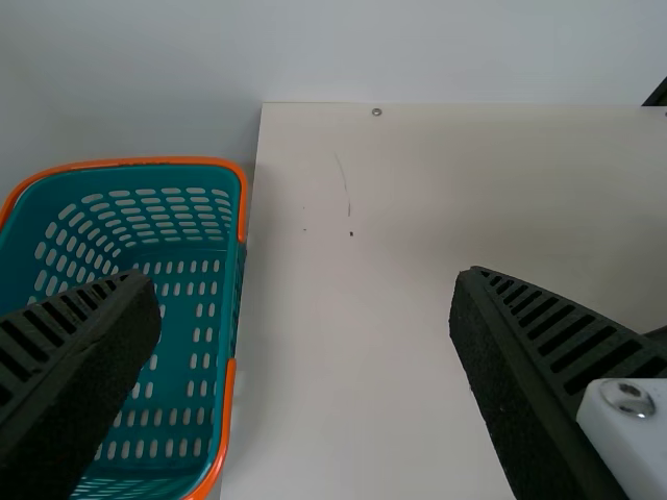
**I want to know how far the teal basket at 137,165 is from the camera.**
20.8 inches

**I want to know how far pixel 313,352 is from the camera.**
17.3 inches

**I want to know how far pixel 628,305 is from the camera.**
18.2 inches

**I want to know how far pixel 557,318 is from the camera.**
3.5 inches

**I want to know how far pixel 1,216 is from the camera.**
17.7 inches

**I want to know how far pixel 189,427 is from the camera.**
21.1 inches

